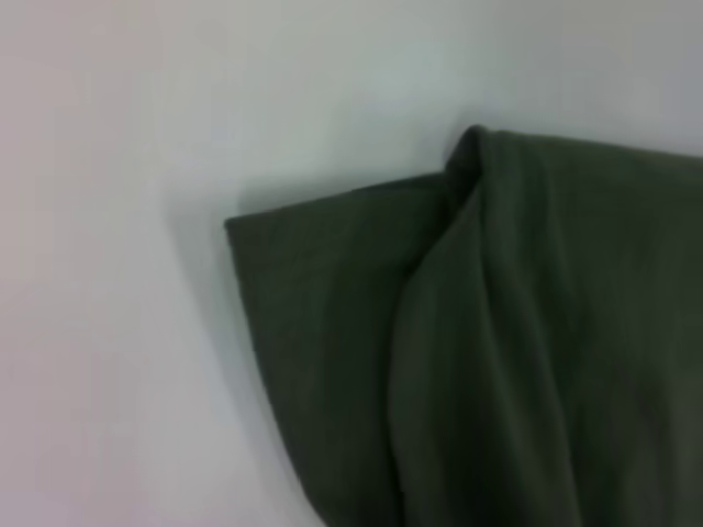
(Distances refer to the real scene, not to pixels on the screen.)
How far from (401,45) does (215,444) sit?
134 millimetres

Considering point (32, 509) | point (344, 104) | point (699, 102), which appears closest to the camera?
point (32, 509)

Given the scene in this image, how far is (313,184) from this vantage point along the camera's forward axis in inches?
7.82

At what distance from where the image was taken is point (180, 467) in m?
0.178

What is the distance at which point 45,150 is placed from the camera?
175 millimetres

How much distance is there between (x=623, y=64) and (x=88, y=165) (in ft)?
0.612

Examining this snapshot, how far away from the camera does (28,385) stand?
16.8 cm

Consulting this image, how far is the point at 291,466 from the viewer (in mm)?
188

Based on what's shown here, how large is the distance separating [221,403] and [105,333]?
0.036 m

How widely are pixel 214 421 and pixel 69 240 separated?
61mm

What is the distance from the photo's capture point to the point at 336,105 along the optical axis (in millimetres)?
204

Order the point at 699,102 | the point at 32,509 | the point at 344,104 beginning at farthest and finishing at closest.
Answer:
the point at 699,102 > the point at 344,104 > the point at 32,509

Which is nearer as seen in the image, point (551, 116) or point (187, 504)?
point (187, 504)

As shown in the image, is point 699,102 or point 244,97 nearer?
point 244,97

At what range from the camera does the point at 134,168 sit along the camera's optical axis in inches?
7.15

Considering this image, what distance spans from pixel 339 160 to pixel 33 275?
3.55 inches

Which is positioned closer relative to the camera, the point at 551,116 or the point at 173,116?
the point at 173,116

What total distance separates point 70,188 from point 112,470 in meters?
0.074

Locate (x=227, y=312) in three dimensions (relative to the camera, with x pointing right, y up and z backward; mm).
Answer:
(-32, -13, -187)

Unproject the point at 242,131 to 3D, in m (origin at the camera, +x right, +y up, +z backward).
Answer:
(-0.029, 0.039, -0.192)

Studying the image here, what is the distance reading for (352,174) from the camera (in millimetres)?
203

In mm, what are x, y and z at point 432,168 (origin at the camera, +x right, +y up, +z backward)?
(28, 32, -213)

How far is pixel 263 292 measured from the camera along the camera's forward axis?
0.190 m
